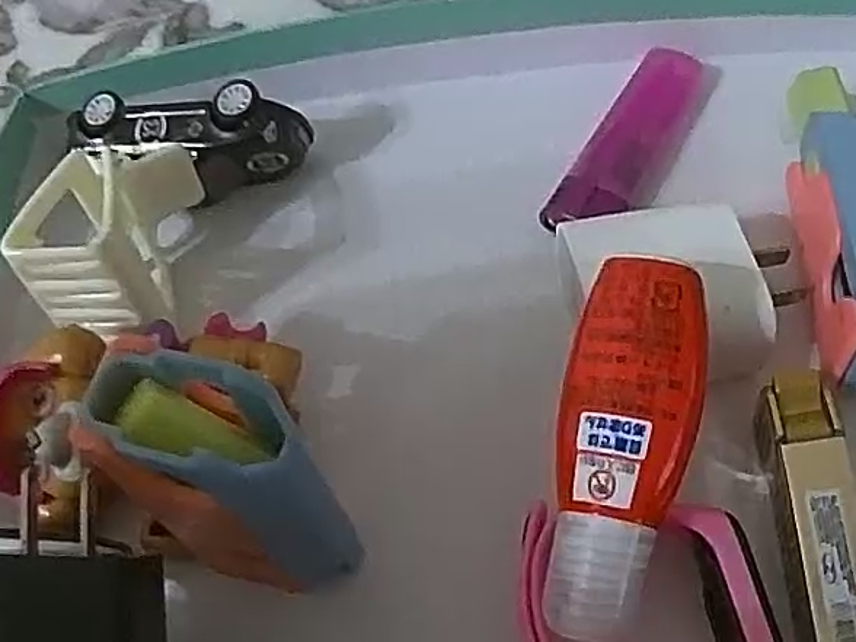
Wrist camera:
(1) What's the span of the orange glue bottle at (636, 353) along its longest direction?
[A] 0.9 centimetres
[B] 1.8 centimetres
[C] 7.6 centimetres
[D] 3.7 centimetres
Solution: C
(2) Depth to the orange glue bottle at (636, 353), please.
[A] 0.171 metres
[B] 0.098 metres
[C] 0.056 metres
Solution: A
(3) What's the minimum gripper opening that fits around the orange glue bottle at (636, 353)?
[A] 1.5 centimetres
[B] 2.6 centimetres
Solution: B
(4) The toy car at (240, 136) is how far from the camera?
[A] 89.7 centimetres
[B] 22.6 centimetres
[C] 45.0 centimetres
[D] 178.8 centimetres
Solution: B
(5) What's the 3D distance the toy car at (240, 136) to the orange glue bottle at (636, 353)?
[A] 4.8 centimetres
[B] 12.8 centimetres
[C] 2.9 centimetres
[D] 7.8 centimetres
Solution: B
